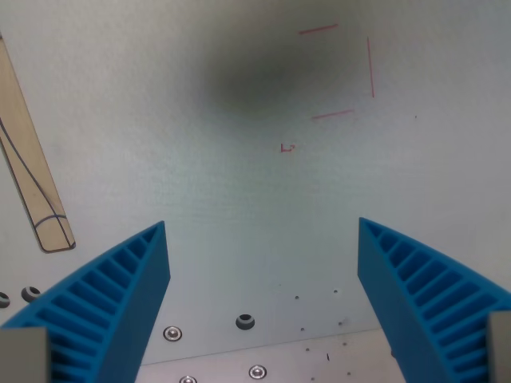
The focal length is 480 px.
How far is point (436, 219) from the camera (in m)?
0.43
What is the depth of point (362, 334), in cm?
47.3
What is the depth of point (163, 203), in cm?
41.6
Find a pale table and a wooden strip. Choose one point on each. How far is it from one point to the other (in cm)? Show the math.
Pale table: pixel (239, 199), depth ≈ 41.5 cm
Wooden strip: pixel (32, 167), depth ≈ 40.0 cm
Gap across the image ≈ 17.2 cm
Depth gap = 41.5 - 40.0 = 1.5 cm
Total distance = sqrt(gap across the image^2 + depth gap^2) = sqrt(17.2^2 + 1.5^2) = 17.3 cm
